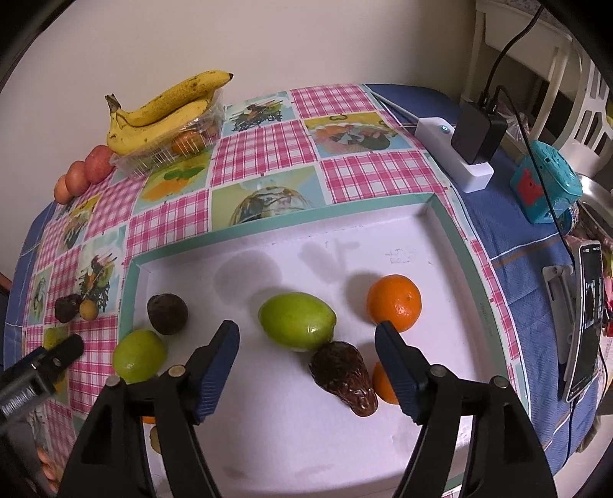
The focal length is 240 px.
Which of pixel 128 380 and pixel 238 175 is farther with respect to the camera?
pixel 238 175

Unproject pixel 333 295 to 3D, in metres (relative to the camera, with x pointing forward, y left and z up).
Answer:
(0.179, -0.022, -0.025)

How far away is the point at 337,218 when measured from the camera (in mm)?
194

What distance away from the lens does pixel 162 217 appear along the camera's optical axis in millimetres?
234

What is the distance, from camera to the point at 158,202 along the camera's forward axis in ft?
0.805

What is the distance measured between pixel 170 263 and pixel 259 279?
0.095m

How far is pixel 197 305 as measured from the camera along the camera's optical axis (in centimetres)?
18.6

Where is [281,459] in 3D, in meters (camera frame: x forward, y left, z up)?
(0.126, 0.017, -0.142)

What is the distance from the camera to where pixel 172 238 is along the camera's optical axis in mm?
222

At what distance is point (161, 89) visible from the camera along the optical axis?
0.286 meters

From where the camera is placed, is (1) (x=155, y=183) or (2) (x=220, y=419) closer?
(2) (x=220, y=419)

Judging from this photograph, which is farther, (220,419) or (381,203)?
(381,203)

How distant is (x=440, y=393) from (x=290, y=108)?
0.400 meters

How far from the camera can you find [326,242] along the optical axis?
20.0cm

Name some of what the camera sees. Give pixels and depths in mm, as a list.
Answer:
- smaller green fruit (140,356): 134 mm
- orange mandarin (394,302): 140 mm
- scaly brown pointed fruit (343,377): 126 mm
- dark round fruit (167,314): 156 mm
- big green lime-like fruit (296,321): 139 mm

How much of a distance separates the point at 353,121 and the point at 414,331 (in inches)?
11.29

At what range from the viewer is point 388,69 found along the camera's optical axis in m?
0.327

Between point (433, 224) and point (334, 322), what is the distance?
0.428 feet
